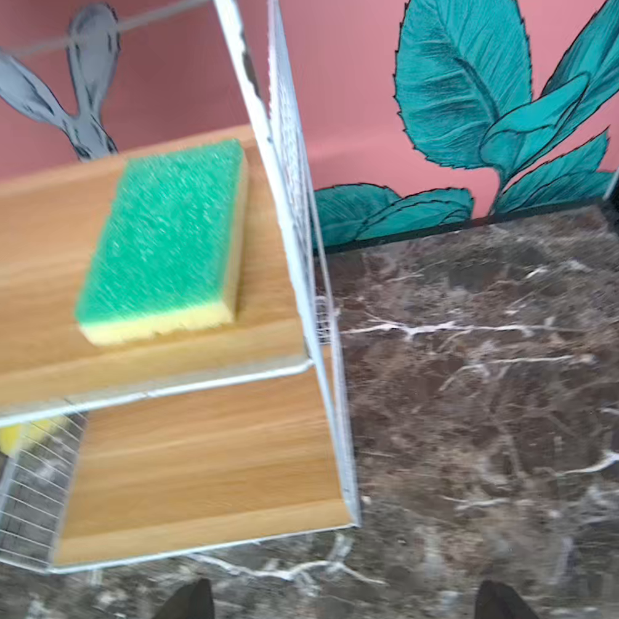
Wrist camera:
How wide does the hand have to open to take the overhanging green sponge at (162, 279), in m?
0.072 m
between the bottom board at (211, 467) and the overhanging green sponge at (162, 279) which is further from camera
The bottom board is deeper.
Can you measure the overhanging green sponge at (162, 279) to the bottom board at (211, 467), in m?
About 0.276 m.
